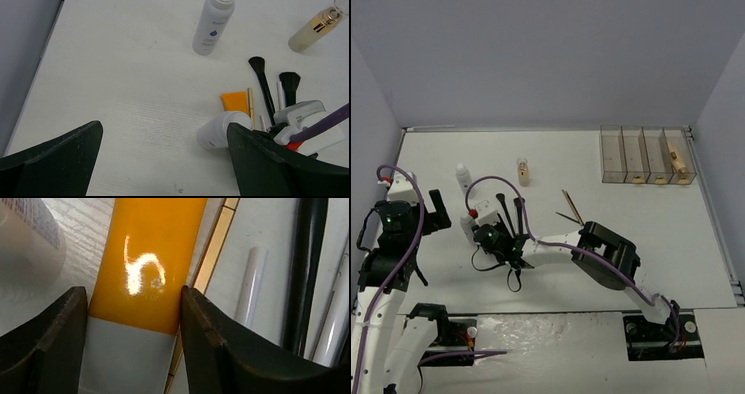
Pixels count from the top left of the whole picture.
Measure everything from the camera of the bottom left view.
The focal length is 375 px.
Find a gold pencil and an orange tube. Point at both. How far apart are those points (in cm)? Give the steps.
Gold pencil: at (225, 218), depth ≈ 16.0 cm
Orange tube: at (159, 218), depth ≈ 14.4 cm
Offset in the image plane ≈ 2.9 cm
Depth offset = 16.0 − 14.4 = 1.6 cm
Distance = √(offset in the image plane² + depth offset²) = √(2.9² + 1.6²) = 3.3 cm
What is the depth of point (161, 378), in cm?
14.1
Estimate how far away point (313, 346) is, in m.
0.156
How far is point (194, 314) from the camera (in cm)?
11.3
